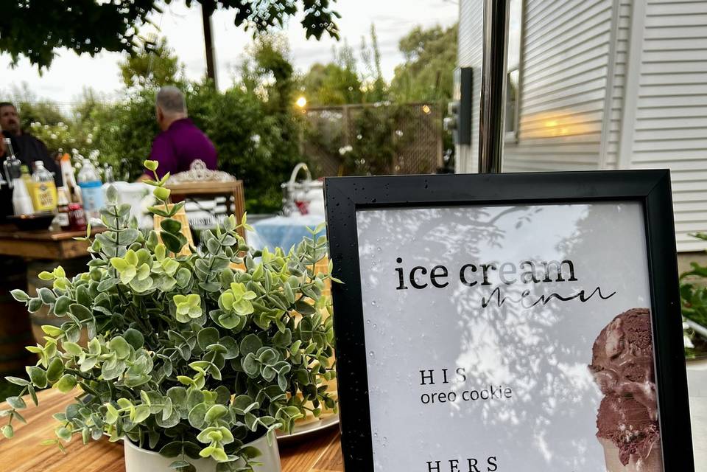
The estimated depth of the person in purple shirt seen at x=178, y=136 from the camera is 4.70 m.
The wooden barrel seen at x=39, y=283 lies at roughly 3.71 m from the camera.
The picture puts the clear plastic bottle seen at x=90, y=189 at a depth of 3.69 m.
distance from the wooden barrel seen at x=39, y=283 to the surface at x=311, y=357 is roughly 2.78 m
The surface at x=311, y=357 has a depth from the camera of 1.45 m.
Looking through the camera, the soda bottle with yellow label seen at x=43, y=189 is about 3.76 m away.
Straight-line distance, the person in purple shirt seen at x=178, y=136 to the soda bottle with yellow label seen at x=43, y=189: 1.15 m.
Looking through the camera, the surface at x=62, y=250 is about 3.53 m away.
